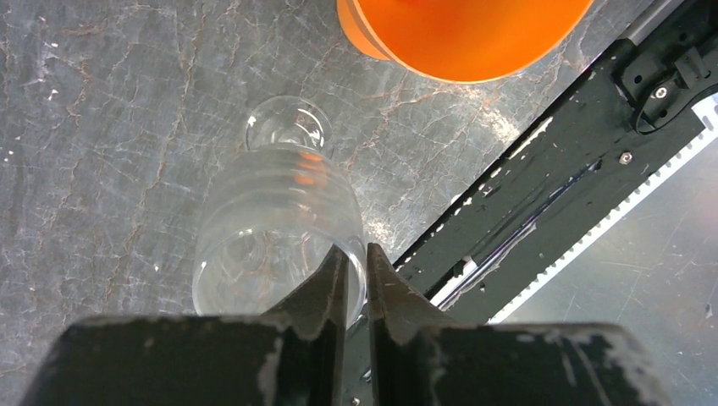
Query: Not the pixel distance, the real one: how far is the surface at 156,308 from the surface at 497,72, in cm?
Result: 34.3 cm.
Query: Find the real distance, not the image one, between the surface at 12,272 and the surface at 129,381. Give it in cm.
Result: 39.1 cm.
Query: Is the surface at 497,72 nearer to the point the photo was taken from than the surface at 422,253? (Y/N)
Result: Y.
Query: How far away from the viewer does the surface at 156,308 sit, in cm?
Result: 32.9 cm.
Query: What distance separates the surface at 12,272 from the camera, in cm?
Result: 30.3 cm.
Query: What depth does the camera see the surface at 649,257 at, in cm?
Result: 35.6 cm.
Query: Work out how far the surface at 129,381 is from the camera's viewpoint. Give it in cm.
Result: 3.0 cm.
Query: Checking: how far is the surface at 621,101 from my camera right now, in cm?
Result: 29.4 cm.
